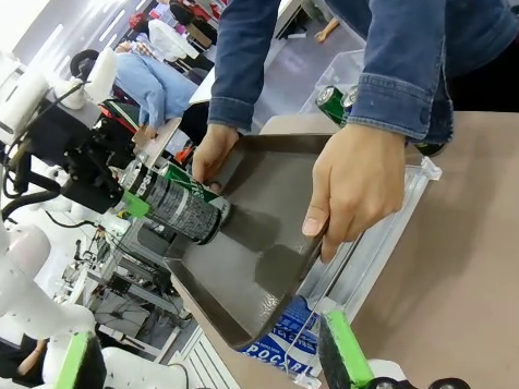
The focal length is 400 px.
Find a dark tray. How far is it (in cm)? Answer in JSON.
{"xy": [265, 250], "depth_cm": 53.5}
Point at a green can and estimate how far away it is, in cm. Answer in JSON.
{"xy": [328, 100], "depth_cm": 66.0}
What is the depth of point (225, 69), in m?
0.702
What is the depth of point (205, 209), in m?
0.499
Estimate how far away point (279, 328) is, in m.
0.512
